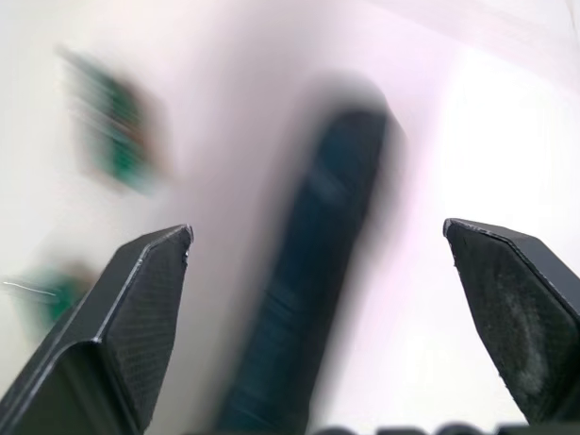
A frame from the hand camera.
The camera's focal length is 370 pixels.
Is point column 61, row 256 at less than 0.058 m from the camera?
No
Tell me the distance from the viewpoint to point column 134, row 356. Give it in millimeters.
67 mm
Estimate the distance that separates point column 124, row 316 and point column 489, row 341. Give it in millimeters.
76 mm
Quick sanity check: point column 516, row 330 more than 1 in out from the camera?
Yes
